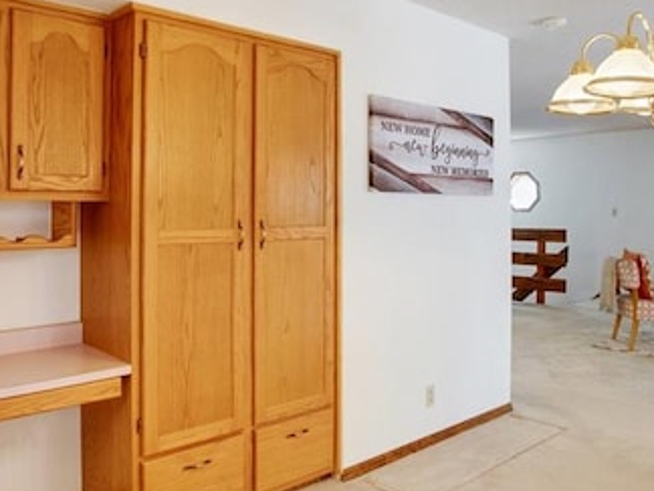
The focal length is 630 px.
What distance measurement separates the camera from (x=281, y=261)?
9.41ft

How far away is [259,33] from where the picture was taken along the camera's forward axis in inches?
109

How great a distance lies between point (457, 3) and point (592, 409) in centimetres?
275

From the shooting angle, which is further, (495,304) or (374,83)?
(495,304)

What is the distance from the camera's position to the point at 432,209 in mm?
3538

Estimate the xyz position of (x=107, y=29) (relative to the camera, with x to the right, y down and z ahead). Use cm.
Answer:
(-87, -86, 259)

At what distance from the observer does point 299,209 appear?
2.93 metres

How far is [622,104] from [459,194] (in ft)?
5.50

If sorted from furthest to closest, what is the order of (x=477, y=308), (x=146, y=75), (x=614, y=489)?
(x=477, y=308) → (x=614, y=489) → (x=146, y=75)

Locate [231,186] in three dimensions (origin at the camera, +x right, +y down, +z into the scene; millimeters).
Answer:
(-397, -246, 2680)

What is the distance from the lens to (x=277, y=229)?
285 centimetres

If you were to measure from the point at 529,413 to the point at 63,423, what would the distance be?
2.81 meters

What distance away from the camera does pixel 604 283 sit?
7.81 m

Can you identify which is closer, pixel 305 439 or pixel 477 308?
pixel 305 439

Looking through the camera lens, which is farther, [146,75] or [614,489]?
[614,489]

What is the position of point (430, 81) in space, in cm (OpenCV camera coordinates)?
(60, -93, 353)

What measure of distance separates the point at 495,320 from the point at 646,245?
5.67 m

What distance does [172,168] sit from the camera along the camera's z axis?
2512mm

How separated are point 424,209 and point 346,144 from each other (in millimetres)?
659

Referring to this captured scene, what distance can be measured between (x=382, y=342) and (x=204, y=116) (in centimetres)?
149

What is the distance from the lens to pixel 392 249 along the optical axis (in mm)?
3341

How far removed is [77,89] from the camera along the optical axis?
2.52 metres

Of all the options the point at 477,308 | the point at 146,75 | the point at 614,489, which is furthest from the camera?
the point at 477,308
